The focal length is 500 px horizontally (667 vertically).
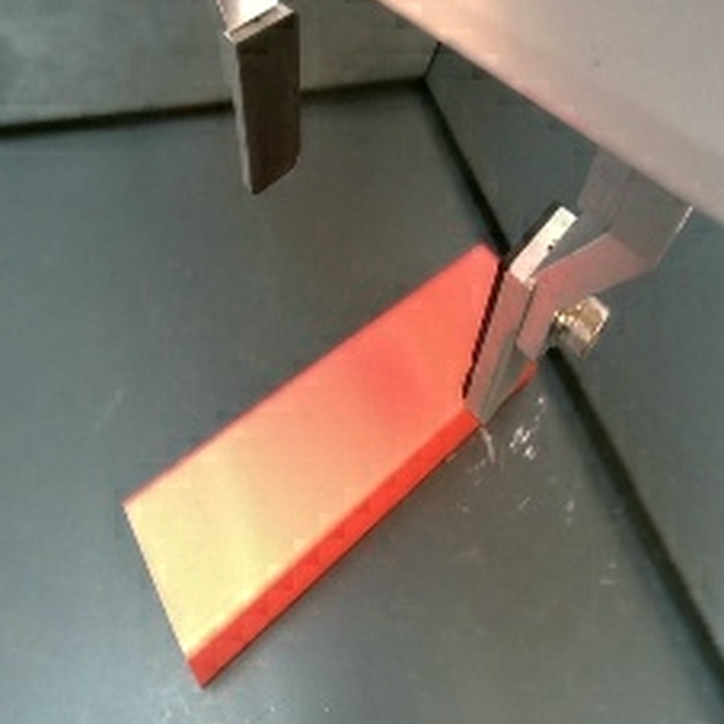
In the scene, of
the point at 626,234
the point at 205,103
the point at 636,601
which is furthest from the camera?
the point at 205,103

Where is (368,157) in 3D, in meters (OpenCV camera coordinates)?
(0.003, -0.082, 0.267)

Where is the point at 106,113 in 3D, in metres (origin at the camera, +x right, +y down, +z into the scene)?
(-0.132, -0.097, 0.250)

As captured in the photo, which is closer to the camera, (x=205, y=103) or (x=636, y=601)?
(x=636, y=601)

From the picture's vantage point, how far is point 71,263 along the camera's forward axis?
0.210 meters

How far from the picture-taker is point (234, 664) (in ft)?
0.477

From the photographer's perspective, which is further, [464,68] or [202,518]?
[464,68]

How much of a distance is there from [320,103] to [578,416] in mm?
188

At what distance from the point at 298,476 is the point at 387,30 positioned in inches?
8.57

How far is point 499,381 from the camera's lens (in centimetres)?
11.6

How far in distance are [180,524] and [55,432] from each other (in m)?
0.071

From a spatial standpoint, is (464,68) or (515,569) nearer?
(515,569)

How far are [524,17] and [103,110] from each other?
24.9 centimetres

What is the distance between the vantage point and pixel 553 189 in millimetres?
225

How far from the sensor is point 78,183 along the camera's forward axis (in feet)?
0.767

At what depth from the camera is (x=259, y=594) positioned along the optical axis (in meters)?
0.132

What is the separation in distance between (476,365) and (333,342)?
3.76 inches

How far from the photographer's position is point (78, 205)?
226mm

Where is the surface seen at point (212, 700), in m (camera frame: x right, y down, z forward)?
(-0.043, 0.073, 0.140)

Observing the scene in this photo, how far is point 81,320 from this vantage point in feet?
0.644

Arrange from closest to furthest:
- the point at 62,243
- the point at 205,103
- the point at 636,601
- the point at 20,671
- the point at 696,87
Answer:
the point at 696,87
the point at 20,671
the point at 636,601
the point at 62,243
the point at 205,103

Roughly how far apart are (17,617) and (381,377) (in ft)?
0.411

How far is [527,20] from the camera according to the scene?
2.45 inches
